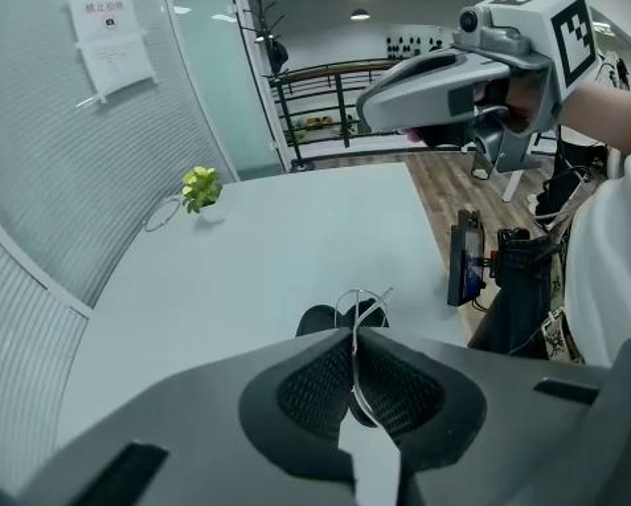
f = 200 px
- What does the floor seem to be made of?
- The floor seems to be made of wood or wood-look planks.
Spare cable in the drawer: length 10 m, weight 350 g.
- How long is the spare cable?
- 10 m
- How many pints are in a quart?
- Two pints
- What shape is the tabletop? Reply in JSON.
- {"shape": "rectangular"}
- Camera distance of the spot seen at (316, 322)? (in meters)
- 0.301m
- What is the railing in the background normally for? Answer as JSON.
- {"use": "keeping people from falling over an edge"}
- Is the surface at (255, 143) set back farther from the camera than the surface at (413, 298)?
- yes
